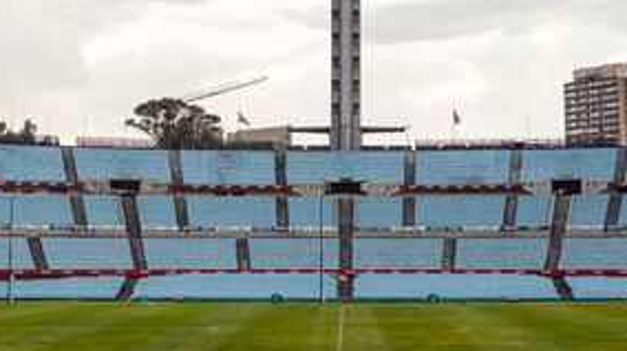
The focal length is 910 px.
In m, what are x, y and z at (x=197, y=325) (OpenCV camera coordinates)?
(-6.62, 8.62, 53.08)

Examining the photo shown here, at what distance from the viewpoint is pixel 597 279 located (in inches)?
3134

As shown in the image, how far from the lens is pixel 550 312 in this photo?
2388 inches

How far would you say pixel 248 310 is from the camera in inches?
2521

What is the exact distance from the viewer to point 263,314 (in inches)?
2389

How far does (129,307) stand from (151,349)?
942 inches

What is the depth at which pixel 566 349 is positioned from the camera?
41774 millimetres

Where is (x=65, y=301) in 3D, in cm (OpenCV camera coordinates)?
(-1921, 973, 7184)

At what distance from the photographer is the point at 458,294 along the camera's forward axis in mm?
75273

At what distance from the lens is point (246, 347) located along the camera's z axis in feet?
142

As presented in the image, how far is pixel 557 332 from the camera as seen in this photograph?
48.8 metres

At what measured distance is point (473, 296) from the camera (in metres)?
74.1

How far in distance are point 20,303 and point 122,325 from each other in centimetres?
1942

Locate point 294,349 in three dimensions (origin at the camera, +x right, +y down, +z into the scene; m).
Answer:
(-0.83, 8.07, 42.65)
